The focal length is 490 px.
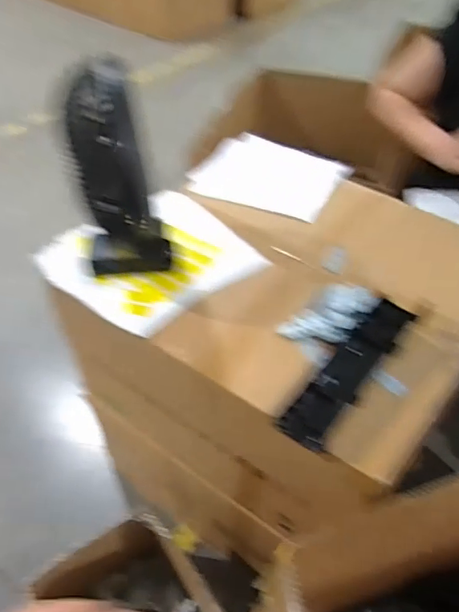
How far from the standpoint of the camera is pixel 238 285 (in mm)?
717

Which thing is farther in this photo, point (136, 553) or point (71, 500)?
point (71, 500)

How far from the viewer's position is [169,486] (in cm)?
89.7

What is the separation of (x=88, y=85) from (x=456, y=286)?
2.059 feet

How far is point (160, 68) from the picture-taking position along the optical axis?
7.706ft

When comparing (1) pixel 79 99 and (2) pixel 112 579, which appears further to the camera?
(2) pixel 112 579

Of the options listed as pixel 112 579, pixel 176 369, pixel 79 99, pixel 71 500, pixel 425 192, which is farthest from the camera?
pixel 71 500

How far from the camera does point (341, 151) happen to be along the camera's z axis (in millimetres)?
1327

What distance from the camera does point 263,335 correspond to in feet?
2.068

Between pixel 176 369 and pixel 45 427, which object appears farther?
pixel 45 427

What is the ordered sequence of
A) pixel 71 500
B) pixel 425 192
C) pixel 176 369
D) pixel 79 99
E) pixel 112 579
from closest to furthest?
pixel 79 99 < pixel 176 369 < pixel 112 579 < pixel 425 192 < pixel 71 500

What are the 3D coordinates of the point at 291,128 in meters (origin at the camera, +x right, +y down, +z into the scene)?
(0.167, -0.457, 1.441)

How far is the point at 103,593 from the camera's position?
83.0cm

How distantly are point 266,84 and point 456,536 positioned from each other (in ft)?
3.979

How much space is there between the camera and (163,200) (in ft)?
2.790

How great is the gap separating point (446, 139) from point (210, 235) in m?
0.592

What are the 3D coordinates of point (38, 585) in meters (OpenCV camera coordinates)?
(-0.304, 0.442, 0.713)

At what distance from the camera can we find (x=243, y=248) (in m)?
0.775

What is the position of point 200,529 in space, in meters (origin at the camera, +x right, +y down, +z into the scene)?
(-0.061, 0.455, 0.932)

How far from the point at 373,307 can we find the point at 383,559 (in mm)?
398

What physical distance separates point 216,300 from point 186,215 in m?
0.193

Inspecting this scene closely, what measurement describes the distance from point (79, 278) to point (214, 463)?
0.327m

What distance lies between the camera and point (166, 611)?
2.662ft
